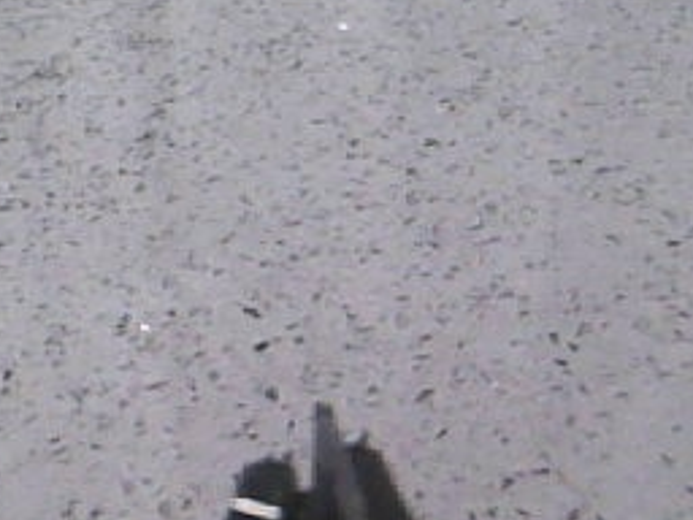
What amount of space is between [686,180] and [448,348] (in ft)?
0.216

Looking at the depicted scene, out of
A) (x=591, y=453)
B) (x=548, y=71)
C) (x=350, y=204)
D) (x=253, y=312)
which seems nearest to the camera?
(x=591, y=453)

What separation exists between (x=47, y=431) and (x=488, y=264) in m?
0.080

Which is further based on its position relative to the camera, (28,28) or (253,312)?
(28,28)

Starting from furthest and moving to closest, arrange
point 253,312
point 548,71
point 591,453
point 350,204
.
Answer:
point 548,71, point 350,204, point 253,312, point 591,453

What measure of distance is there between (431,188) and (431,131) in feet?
0.066

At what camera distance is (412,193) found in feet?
0.806

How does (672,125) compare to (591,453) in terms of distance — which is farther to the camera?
(672,125)

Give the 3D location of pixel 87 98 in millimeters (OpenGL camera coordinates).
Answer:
(-54, 34, -275)

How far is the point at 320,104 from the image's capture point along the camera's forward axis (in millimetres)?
271

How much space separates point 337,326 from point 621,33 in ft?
0.379

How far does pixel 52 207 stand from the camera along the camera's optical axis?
24.4cm

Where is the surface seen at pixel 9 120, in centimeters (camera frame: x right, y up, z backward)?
(-6.9, 2.8, -26.8)

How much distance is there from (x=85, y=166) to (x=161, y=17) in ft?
0.203

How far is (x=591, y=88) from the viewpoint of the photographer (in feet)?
0.904

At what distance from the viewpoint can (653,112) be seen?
0.878 feet

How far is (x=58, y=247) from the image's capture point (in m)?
0.234

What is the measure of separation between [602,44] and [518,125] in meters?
0.040

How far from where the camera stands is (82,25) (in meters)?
0.301

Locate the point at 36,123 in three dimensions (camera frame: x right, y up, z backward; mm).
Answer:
(-63, 28, -267)

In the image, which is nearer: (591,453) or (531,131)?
(591,453)

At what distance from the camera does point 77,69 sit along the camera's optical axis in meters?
0.285

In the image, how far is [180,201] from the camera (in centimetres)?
24.5
